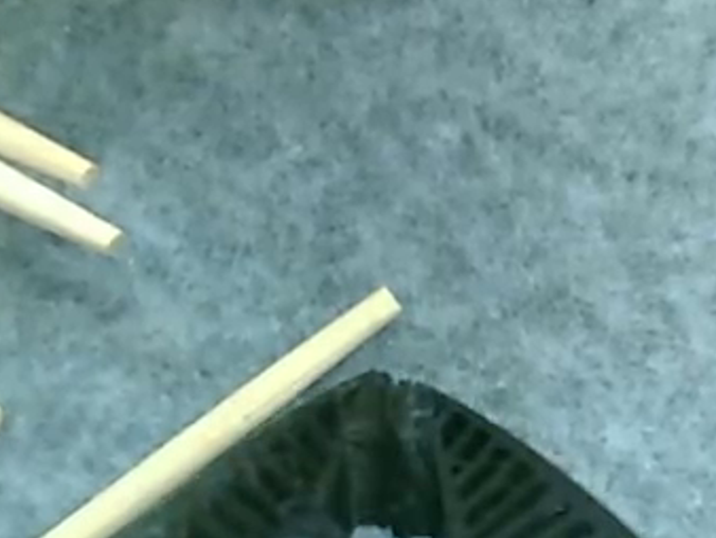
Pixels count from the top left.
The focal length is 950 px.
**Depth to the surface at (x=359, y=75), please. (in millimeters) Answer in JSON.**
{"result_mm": 147}

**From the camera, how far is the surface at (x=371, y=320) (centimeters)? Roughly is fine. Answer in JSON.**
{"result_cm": 14}

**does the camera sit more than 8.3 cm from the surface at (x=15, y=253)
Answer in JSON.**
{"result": true}

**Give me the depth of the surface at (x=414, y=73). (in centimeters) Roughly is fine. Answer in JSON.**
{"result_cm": 15}

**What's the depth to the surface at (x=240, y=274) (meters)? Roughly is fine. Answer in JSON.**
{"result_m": 0.14}

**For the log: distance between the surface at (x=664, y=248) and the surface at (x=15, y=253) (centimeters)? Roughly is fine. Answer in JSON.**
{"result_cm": 10}

